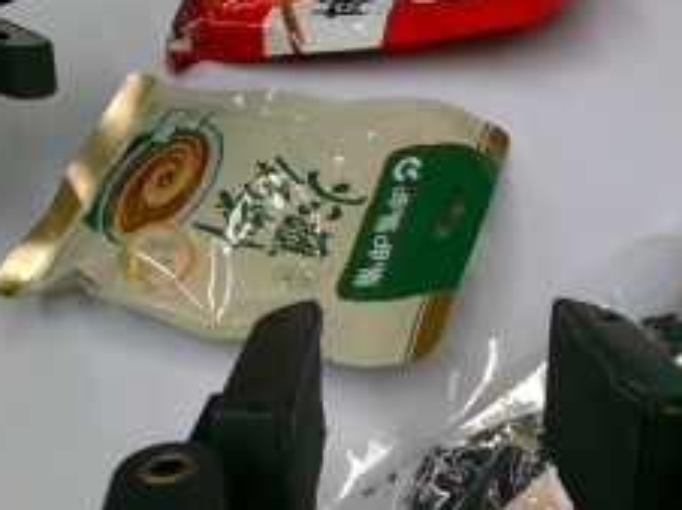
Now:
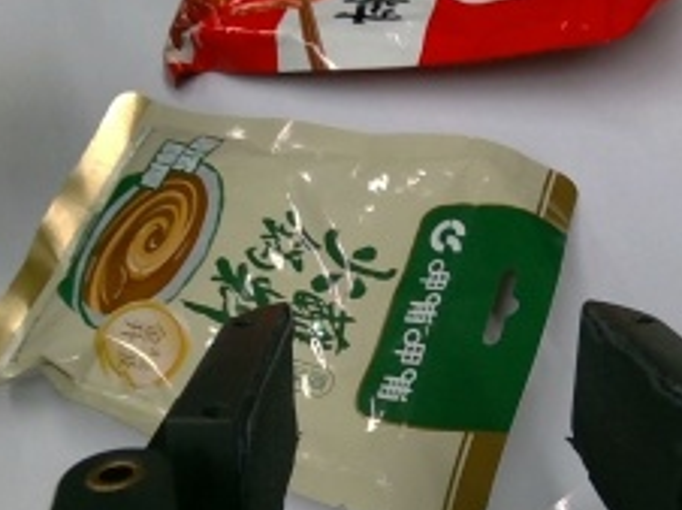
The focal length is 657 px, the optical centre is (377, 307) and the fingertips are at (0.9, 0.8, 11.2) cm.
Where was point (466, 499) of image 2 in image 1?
[426, 334]
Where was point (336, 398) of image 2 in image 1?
[321, 290]
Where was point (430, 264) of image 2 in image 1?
[393, 189]
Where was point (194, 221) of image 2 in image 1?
[199, 165]
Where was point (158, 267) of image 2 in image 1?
[170, 198]
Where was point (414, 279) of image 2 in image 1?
[381, 201]
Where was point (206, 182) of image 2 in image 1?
[208, 137]
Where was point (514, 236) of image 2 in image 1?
[460, 164]
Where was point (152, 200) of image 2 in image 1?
[162, 151]
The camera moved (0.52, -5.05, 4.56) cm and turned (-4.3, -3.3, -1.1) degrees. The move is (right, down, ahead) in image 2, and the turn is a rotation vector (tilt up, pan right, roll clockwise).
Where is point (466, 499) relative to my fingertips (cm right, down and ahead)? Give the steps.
In image 1: (426, 334)
Lens distortion: small
Without the rotation = (426, 334) rotated by (4.3, 3.3, 1.1) degrees = (464, 286)
Disparity in y = 286 - 499 = -213 px
Pixels from centre = 286 - 307 = -21 px
Depth = (focal length * move down - pixels from centre * move ahead) / disparity = (657 * (-5.05) - (-21) * 4.56) / (-213) = (-3317.85 - (-95.76)) / (-213) = -3222.09 / (-213) = 15.1 cm
Right of the camera = (x - centre x) * depth / focal length = (466 - 377) * 15.1 / 657 = 2.0 cm
Down from the camera = (y - centre y) * depth / focal length = (499 - 307) * 15.1 / 657 = 4.4 cm
Offset = (right, down, depth) - fingertips = (2.0, 4.4, 15.1) - (0.9, 0.8, 11.2) = (1.1, 3.6, 3.9) cm
Would the fingertips close on that exact spot? no
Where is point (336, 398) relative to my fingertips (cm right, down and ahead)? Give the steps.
In image 1: (321, 290)
Lens distortion: small
Without the rotation = (321, 290) rotated by (4.3, 3.3, 1.1) degrees = (360, 240)
Disparity in y = 240 - 398 = -158 px
Pixels from centre = 240 - 307 = -67 px
Depth = (focal length * move down - pixels from centre * move ahead) / disparity = (657 * (-5.05) - (-67) * 4.56) / (-158) = (-3317.85 - (-305.52)) / (-158) = -3012.33 / (-158) = 19.1 cm
Right of the camera = (x - centre x) * depth / focal length = (336 - 377) * 19.1 / 657 = -1.2 cm
Down from the camera = (y - centre y) * depth / focal length = (398 - 307) * 19.1 / 657 = 2.6 cm
Offset = (right, down, depth) - fingertips = (-1.2, 2.6, 19.1) - (0.9, 0.8, 11.2) = (-2.1, 1.8, 7.9) cm
Would the fingertips close on that exact spot? no
